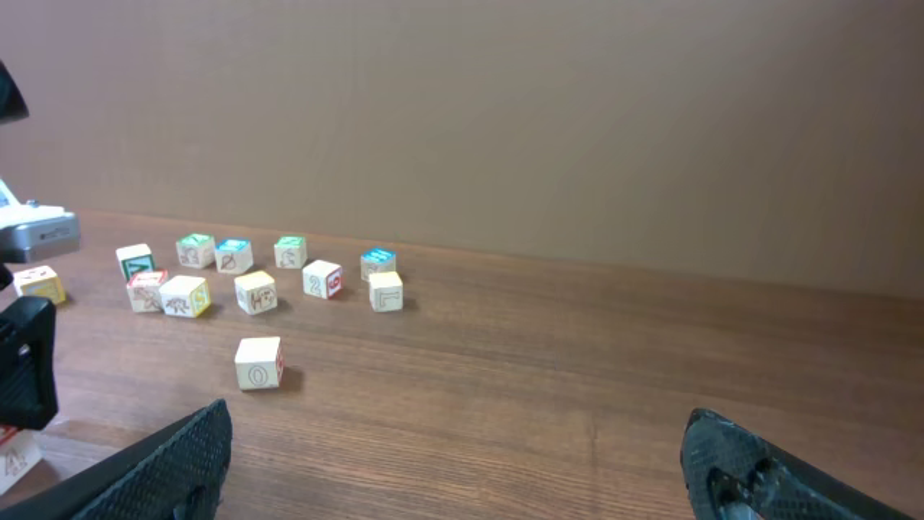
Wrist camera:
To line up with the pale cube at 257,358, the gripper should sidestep left.
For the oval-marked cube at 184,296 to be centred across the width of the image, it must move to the right.
